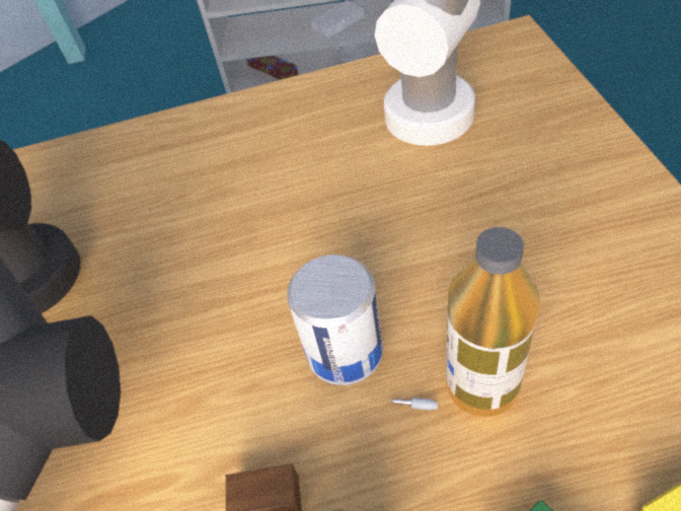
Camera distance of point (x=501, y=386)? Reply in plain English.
492 millimeters, roughly.

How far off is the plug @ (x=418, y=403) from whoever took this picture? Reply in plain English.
I'd estimate 541 millimeters.

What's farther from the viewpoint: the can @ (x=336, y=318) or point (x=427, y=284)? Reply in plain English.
point (x=427, y=284)

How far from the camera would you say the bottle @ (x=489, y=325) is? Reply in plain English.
About 428 millimeters.

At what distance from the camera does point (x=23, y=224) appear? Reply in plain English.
It's 609 millimeters away.

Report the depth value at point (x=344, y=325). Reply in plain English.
About 488 millimeters from the camera.

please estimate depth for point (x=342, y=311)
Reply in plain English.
489 millimeters, roughly.

